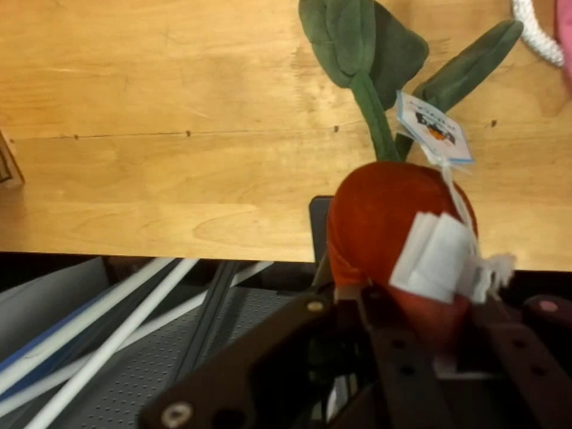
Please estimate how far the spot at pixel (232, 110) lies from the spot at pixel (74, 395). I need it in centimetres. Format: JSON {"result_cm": 86.8}
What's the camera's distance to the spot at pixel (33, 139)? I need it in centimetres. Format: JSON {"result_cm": 51.6}
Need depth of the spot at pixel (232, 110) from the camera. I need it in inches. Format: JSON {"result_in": 17.1}
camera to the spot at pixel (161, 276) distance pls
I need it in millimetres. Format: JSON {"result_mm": 1394}
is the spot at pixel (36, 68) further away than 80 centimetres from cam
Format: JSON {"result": false}
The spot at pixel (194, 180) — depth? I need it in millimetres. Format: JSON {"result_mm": 484}
